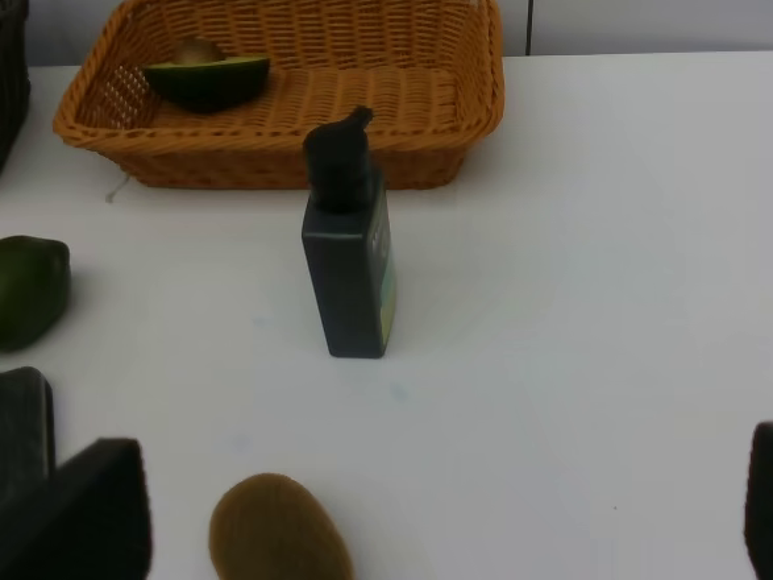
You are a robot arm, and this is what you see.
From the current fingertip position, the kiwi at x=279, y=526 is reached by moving 7 cm left, 17 cm down and 19 cm forward.
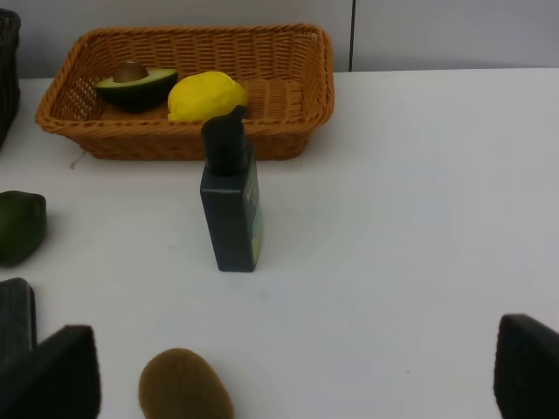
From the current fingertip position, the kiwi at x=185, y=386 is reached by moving 7 cm left, 17 cm down and 19 cm forward.
